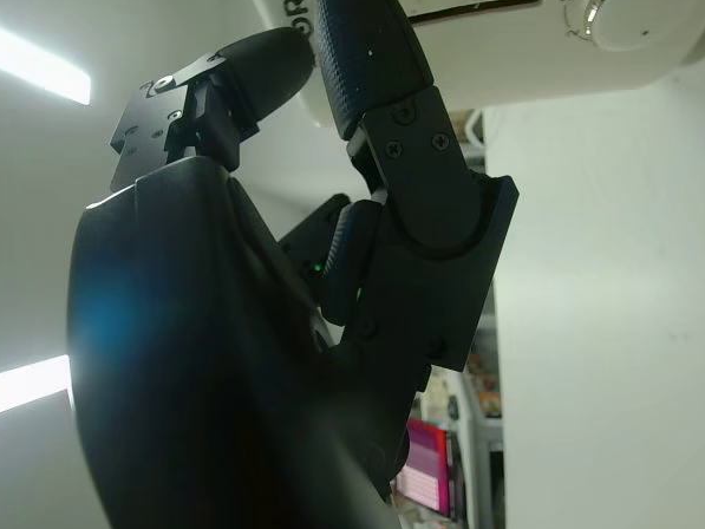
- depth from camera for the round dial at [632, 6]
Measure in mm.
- 99 mm
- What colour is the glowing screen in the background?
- The screen is a bright pinkish red.
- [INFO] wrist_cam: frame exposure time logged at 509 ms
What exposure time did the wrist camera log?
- 509 ms
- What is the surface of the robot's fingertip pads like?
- The pads have a fine, bumpy textured surface.
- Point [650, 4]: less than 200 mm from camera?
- yes
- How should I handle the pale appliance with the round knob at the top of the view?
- Hold its body steady and turn the knob gently, without forcing it.
